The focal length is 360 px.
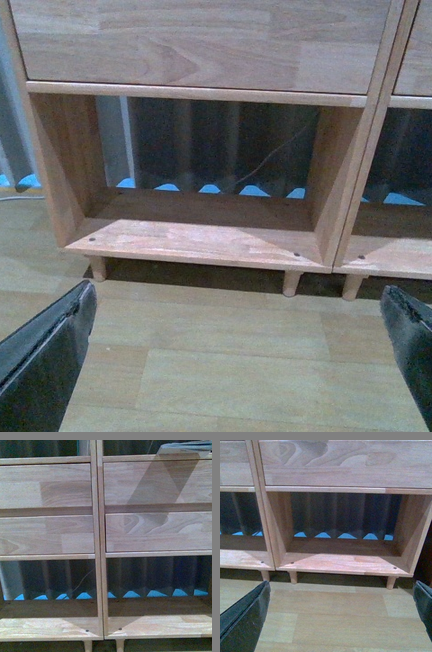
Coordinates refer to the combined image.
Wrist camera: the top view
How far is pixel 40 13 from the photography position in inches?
20.06

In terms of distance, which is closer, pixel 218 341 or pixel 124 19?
pixel 124 19

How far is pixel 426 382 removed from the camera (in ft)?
0.278

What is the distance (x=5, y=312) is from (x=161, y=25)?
657 millimetres

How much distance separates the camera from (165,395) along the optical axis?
623mm

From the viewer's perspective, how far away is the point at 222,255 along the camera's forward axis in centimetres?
78.1

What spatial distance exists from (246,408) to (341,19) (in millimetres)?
622

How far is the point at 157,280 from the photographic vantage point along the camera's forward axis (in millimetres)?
883

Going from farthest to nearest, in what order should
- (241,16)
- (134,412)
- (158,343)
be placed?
(158,343) > (134,412) > (241,16)

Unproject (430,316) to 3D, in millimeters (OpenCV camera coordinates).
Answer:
(51, 24, 86)

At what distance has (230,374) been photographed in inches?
26.16

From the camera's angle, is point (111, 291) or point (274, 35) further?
point (111, 291)

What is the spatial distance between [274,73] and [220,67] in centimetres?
8.3

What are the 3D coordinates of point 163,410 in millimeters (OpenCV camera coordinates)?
(-90, 331, 602)

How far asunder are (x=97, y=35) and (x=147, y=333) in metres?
0.553

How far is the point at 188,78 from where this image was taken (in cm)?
55.2

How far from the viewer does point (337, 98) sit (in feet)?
1.818
